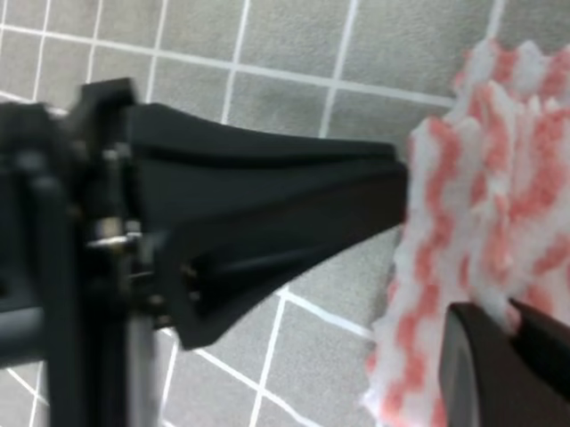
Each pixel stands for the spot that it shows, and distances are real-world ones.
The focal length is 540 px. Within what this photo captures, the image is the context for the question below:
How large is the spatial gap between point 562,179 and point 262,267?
75mm

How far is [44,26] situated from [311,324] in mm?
226

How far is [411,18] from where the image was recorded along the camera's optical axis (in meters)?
0.169

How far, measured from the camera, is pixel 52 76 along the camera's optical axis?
0.965 feet

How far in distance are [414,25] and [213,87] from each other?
0.285 ft

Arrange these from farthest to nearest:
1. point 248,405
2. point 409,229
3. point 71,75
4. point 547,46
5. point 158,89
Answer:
point 71,75 > point 158,89 > point 248,405 > point 409,229 > point 547,46

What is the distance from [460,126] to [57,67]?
22.5cm

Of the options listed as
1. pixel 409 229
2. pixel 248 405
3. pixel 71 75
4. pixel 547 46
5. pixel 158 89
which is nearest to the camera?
pixel 547 46

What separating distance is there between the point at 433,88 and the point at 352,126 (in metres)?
0.029

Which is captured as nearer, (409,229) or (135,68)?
(409,229)

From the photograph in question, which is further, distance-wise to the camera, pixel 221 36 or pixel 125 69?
pixel 125 69

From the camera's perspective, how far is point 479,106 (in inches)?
5.92

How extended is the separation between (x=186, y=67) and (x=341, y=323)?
126 millimetres

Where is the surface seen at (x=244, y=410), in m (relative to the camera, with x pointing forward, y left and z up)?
(0.213, 0.012, -0.071)

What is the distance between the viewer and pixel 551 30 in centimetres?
14.6

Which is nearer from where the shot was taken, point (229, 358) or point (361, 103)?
point (361, 103)

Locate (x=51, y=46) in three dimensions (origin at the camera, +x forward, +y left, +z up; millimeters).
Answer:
(294, 120, 98)

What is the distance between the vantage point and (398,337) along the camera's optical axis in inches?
6.57

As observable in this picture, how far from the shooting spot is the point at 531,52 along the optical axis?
0.149 m

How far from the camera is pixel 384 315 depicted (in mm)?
176

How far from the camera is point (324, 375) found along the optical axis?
190 millimetres

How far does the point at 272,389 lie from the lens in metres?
0.205

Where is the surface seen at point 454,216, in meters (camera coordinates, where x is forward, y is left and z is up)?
(0.151, -0.050, 0.004)
